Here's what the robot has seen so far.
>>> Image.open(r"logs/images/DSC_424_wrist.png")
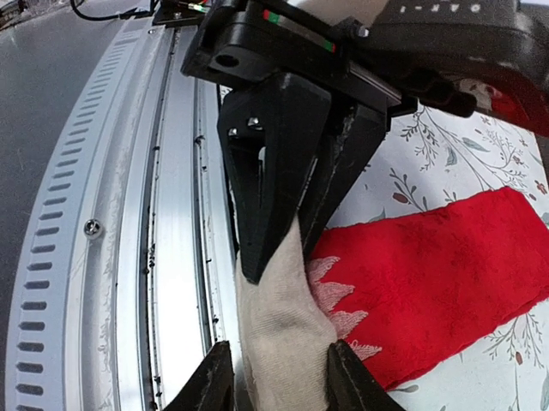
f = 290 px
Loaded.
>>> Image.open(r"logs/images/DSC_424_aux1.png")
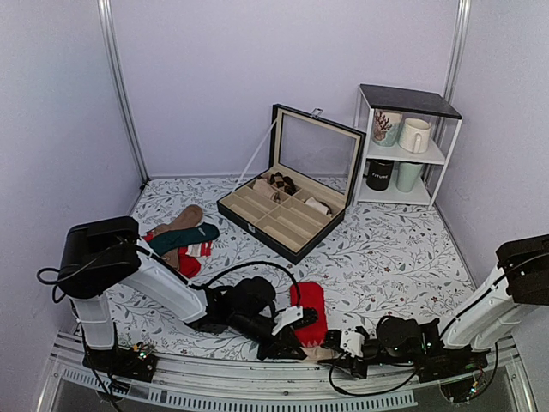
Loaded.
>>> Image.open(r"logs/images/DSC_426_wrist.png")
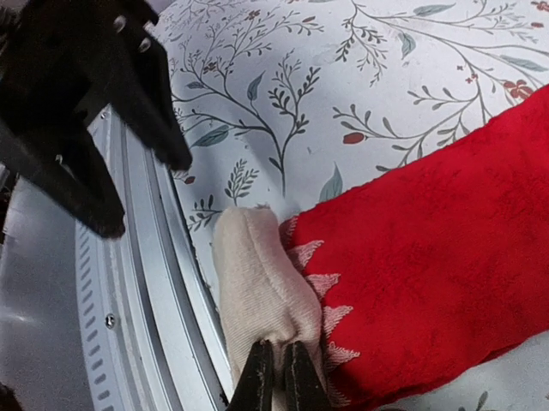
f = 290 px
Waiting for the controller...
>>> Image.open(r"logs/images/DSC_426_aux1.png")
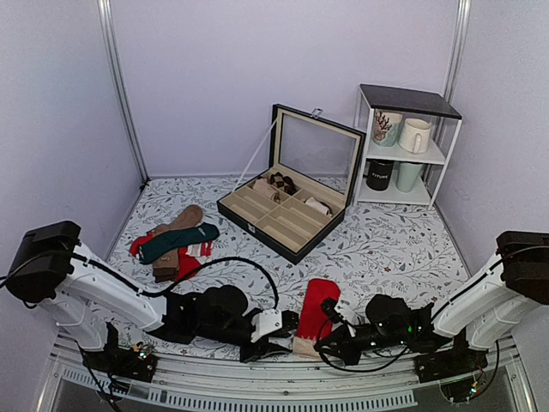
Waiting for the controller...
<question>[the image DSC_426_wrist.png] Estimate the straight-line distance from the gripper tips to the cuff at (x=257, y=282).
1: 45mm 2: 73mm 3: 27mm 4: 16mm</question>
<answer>3</answer>
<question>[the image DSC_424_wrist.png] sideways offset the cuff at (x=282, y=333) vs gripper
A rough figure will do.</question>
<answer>1mm to the right</answer>
